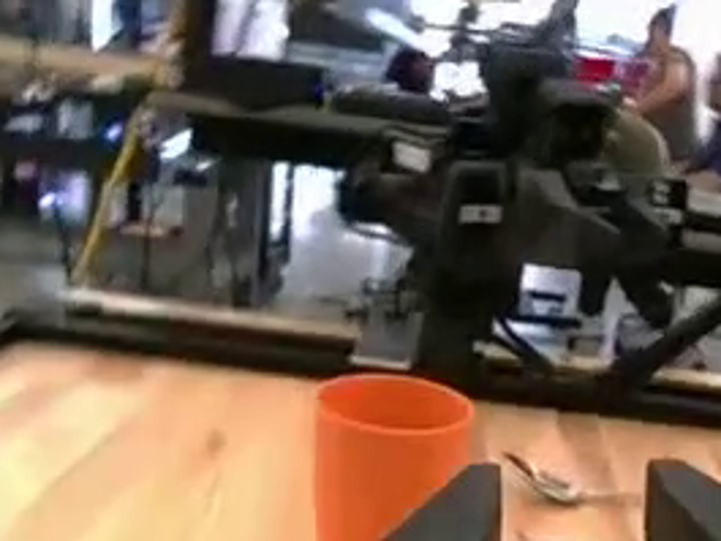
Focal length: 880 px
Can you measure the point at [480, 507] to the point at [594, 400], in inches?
27.3 in

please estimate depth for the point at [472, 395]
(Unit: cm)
75.6 cm

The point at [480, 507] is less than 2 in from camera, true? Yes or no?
no

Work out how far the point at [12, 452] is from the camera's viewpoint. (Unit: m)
0.580 m

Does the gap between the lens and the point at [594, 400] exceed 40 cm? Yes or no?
yes

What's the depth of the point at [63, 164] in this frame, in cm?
325.0 cm

